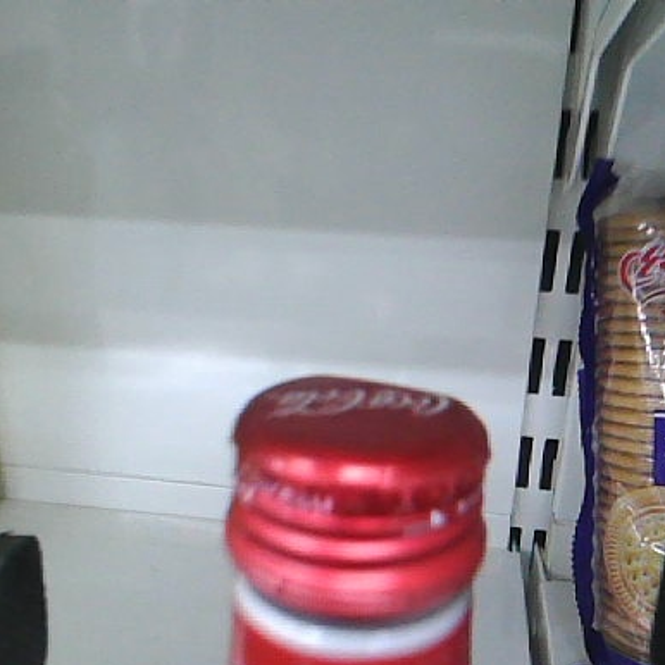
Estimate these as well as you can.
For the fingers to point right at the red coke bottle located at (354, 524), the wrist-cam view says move up.
